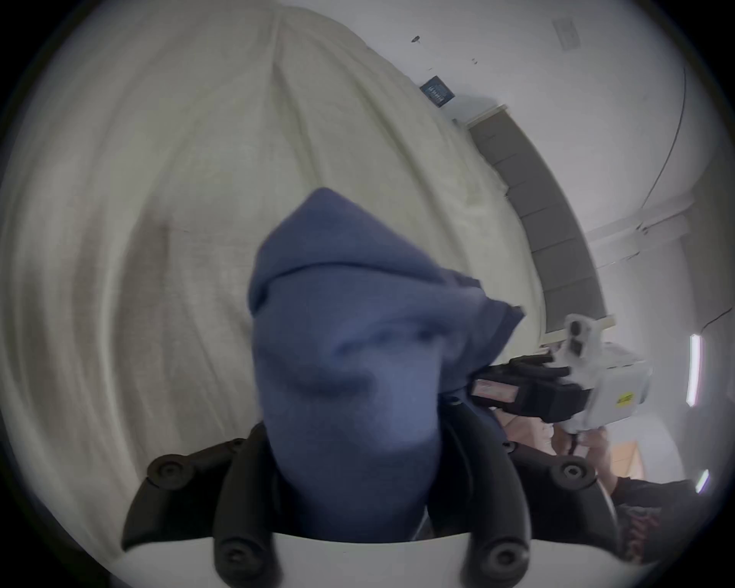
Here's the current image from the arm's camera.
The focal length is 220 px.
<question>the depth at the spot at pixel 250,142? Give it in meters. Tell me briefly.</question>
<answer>Close to 0.096m.</answer>
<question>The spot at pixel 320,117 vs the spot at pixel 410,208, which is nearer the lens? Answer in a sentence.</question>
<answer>That would be the spot at pixel 320,117.</answer>
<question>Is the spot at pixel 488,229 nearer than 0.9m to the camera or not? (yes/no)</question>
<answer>yes</answer>
